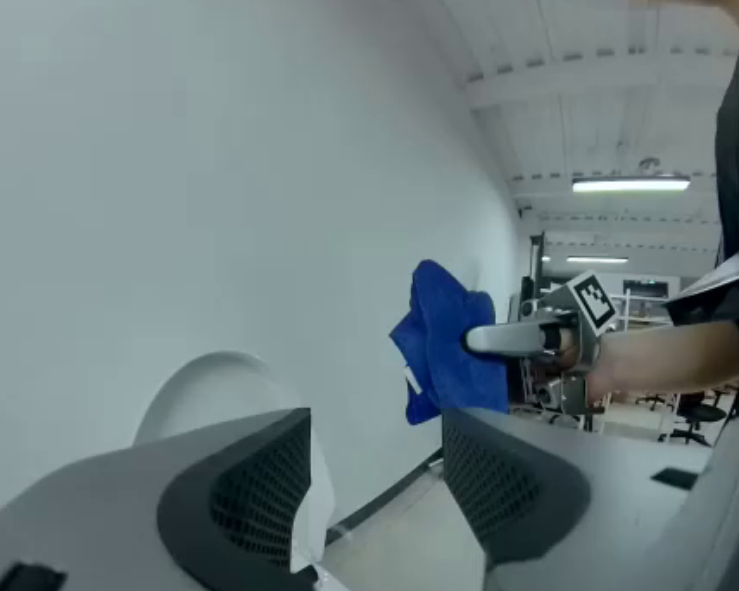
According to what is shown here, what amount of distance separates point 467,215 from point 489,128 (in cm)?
93.7

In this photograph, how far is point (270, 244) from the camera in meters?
0.560

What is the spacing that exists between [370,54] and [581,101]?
1.482 meters

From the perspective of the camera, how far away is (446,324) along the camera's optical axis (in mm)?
210

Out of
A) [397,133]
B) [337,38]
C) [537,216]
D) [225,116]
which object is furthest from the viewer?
[537,216]

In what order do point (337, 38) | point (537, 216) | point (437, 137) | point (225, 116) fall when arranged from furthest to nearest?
point (537, 216) → point (437, 137) → point (337, 38) → point (225, 116)

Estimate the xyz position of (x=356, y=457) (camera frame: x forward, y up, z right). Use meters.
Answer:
(0.792, -0.535, -0.046)

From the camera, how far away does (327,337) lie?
694 millimetres

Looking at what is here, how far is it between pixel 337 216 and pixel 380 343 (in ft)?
1.411

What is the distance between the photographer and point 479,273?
60.43 inches

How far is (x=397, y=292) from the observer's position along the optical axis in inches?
36.37

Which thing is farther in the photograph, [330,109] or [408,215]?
[408,215]

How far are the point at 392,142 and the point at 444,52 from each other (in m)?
0.984

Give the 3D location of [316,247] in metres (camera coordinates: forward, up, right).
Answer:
(0.656, 0.122, -0.136)

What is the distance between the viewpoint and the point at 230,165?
47.7 centimetres

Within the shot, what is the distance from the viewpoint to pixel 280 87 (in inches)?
20.80

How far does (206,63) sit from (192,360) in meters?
0.615

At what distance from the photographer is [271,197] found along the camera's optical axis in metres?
0.555

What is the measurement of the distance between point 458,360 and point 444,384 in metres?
0.023

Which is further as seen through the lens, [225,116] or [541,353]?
[225,116]

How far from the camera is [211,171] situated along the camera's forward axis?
0.451 meters

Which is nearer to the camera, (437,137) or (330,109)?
(330,109)

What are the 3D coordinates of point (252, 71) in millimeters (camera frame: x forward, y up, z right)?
(471, 528, -285)
